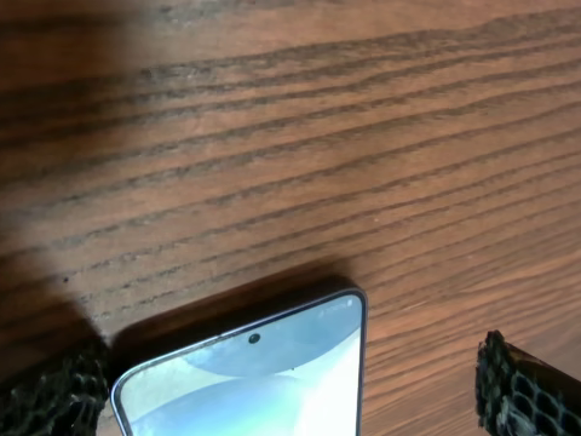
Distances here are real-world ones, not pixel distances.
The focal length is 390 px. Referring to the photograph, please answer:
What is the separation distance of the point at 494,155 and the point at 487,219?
0.03m

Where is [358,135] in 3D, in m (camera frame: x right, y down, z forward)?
(0.019, -0.023, 0.110)

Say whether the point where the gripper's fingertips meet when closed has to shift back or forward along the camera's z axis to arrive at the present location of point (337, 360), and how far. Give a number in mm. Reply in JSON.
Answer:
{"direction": "forward", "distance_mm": 31}

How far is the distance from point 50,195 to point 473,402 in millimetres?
228

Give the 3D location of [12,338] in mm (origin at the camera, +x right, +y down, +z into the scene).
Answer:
(-62, 27, 88)

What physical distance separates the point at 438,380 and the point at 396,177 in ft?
0.38

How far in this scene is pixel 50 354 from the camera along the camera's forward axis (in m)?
0.09

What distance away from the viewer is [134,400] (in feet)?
0.33

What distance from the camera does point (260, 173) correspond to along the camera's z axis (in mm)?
100

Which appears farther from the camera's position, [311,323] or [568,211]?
[568,211]

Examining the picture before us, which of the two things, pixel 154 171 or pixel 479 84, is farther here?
pixel 479 84

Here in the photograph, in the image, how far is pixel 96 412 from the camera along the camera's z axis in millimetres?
92

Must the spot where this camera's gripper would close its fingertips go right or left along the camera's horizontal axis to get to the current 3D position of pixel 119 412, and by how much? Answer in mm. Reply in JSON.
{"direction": "left", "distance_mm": 43}

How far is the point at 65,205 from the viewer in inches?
3.25

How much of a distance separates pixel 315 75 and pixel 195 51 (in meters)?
0.03

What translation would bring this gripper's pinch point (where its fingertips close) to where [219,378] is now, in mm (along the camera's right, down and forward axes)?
(-20, 10, 13)

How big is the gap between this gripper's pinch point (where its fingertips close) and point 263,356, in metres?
0.02

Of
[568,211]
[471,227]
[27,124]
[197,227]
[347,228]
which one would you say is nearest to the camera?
[27,124]

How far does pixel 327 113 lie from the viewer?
10.2 centimetres

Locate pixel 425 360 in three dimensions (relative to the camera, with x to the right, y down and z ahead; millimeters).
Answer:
(60, 63, 173)

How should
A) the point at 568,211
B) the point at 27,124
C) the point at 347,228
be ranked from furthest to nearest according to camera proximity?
the point at 568,211
the point at 347,228
the point at 27,124

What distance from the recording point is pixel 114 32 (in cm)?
7.5

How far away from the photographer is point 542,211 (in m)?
0.17

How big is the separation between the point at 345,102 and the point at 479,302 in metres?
0.12

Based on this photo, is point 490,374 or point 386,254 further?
point 386,254

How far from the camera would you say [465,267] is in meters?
0.16
